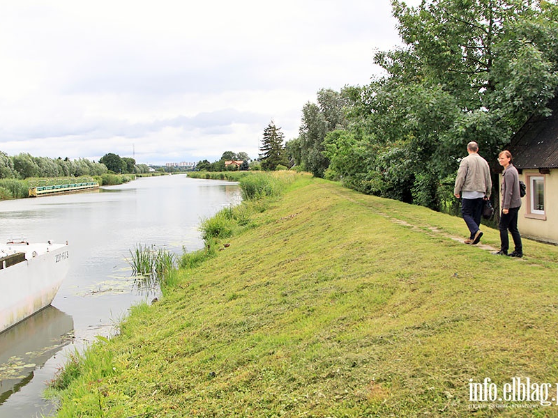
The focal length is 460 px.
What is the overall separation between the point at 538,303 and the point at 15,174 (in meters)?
80.4

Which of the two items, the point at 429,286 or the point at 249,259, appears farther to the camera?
the point at 249,259

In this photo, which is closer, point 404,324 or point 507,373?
point 507,373

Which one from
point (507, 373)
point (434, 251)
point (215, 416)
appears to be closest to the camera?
point (507, 373)

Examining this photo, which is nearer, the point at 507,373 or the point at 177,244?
the point at 507,373

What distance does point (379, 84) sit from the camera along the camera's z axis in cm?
1865

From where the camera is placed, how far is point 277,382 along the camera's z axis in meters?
5.17

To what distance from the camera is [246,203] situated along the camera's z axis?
30.6 meters

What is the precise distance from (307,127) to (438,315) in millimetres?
52106

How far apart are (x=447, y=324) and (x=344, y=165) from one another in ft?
85.0

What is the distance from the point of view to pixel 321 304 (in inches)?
285

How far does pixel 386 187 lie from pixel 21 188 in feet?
178

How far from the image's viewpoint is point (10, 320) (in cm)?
1132

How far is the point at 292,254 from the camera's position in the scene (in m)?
12.4

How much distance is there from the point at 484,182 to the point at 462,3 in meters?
9.87

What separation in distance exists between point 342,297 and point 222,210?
872 inches

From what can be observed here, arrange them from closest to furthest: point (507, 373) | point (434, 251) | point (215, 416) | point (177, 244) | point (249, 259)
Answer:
point (507, 373)
point (215, 416)
point (434, 251)
point (249, 259)
point (177, 244)

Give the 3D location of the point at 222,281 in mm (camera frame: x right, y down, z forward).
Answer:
(-1480, 1895, 12015)

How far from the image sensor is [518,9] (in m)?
16.2

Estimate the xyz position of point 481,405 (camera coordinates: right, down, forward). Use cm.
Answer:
(166, 162, 386)

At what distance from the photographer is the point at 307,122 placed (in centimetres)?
5616

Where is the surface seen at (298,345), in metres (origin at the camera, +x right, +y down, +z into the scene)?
(0.25, 1.74, 5.91)

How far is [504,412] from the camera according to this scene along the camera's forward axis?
373 cm
